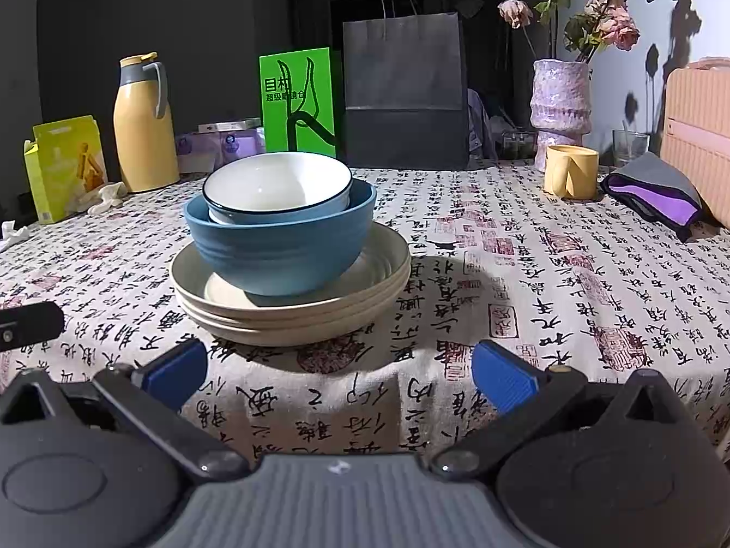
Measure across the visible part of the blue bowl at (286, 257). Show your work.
True size ≈ 12.2 cm
Edge pixels: (198, 249), (367, 232)
Size in the image = √((367 - 198)² + (249 - 232)²) = 170 px
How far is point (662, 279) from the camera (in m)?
0.320
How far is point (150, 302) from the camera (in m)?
0.359
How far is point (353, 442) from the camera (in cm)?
21.5
